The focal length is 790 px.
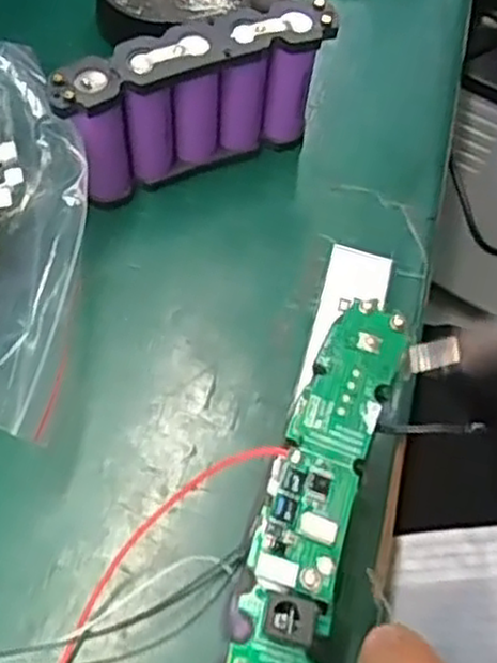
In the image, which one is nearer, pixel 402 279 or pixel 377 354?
pixel 377 354

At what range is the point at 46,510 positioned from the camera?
0.977 ft

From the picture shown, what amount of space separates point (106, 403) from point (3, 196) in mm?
89

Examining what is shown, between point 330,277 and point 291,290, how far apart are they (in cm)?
1.8

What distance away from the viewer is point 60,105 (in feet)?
0.919

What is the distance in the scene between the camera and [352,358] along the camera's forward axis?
23.1 centimetres

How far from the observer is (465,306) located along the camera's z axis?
3.964 feet

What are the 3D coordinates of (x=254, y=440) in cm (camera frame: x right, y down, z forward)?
(0.2, 3.9, 31.0)

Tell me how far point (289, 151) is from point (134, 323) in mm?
111

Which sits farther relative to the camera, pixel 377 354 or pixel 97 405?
pixel 97 405

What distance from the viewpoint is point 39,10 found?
0.427 meters

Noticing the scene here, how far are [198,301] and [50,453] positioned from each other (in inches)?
3.29

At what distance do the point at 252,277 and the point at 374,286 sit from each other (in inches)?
2.04

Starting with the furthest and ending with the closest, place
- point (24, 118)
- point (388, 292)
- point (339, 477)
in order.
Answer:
point (388, 292) → point (24, 118) → point (339, 477)

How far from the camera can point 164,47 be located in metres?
0.295

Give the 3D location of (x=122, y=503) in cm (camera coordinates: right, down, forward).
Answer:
(-4.6, 5.9, 30.0)

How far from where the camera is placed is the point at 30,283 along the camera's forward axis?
0.286 m

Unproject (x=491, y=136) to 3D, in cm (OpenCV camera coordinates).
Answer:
(26.5, -21.2, 84.7)

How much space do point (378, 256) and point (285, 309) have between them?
0.049 metres

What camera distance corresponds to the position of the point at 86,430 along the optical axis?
1.013 ft

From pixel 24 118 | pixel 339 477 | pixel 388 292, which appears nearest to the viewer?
pixel 339 477

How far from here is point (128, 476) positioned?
11.96 inches

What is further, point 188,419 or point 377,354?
point 188,419
